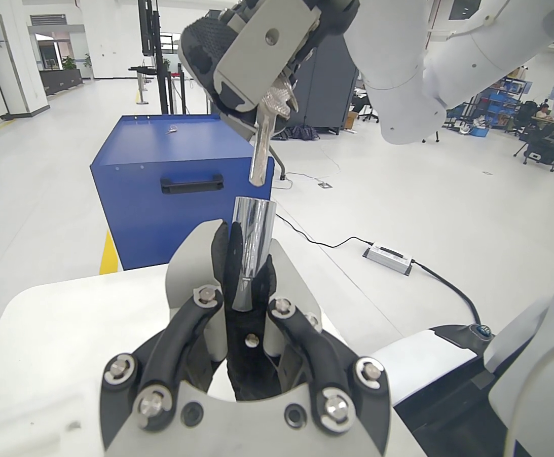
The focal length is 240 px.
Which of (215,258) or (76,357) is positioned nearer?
(215,258)

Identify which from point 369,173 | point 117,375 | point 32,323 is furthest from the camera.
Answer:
point 369,173

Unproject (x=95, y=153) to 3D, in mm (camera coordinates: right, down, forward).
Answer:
(-2206, -936, 2714)

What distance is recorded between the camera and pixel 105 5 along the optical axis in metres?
4.86

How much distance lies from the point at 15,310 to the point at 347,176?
122.67 inches

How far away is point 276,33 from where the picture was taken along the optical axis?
0.10 m

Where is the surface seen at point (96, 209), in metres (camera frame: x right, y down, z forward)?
(-1.428, -0.159, 1.748)

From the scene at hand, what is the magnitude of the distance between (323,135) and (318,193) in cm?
269.3

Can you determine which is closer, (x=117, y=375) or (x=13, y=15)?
(x=117, y=375)

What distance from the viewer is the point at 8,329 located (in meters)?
0.34

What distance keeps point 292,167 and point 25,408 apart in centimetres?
312.8

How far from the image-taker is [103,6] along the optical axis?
4855 millimetres

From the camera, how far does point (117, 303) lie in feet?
1.41

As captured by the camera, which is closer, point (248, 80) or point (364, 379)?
point (364, 379)

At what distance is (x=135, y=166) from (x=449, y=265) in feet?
6.70

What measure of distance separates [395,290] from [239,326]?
1.60m

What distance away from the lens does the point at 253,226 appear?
109mm

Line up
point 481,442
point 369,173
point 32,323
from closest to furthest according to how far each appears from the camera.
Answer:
point 32,323 → point 481,442 → point 369,173

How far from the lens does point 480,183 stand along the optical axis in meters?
3.32

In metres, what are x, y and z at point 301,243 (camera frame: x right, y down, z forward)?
(0.172, 0.113, 1.785)

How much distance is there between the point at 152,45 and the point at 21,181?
1782mm

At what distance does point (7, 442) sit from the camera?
196 millimetres

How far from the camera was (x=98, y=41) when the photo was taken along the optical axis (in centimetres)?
514.9
